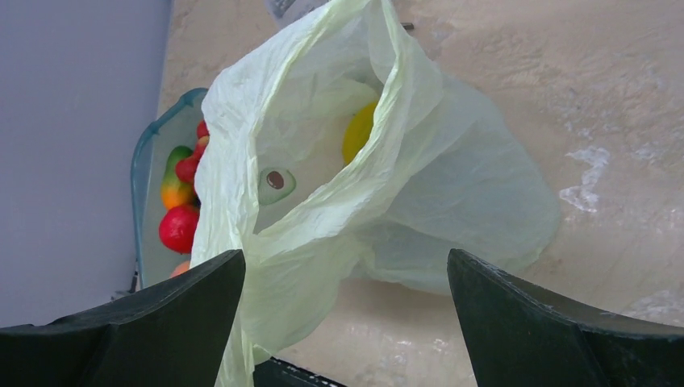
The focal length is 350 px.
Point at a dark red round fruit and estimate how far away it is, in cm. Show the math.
Position in the image: (181, 218)
Edge pixels: (172, 250), (183, 204)
Size in pixels = √((183 - 172)² + (250 - 204)²) = 47 px
Real size ≈ 7.3 cm
Depth = focal length × real size / size in pixels = 350 × 7.3 / 47 = 54.4 cm
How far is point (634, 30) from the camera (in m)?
0.308
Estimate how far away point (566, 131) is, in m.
0.329
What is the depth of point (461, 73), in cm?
38.9
